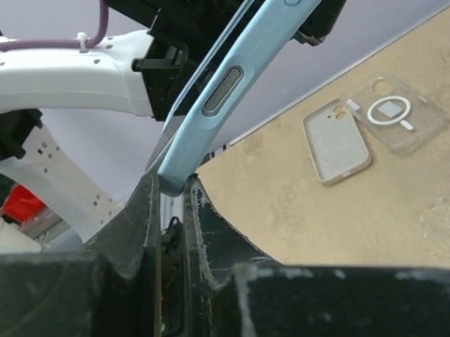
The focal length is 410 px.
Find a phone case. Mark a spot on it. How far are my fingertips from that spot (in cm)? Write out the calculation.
Where the fingertips would meet: at (173, 206), depth ~ 14.8 cm
Phone case: at (335, 139), depth ~ 59.5 cm
Ahead = object depth - fingertip depth = 59.5 - 14.8 = 44.7 cm
Right of the fingertips ~ 23.1 cm
Down from the fingertips ~ -1.7 cm
Straight-line distance = sqrt(ahead**2 + right**2 + down**2) = sqrt(44.7**2 + 23.1**2 + (-1.7)**2) = 50.3 cm
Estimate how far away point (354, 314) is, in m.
0.03
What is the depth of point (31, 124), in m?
0.46
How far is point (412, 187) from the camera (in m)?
0.47
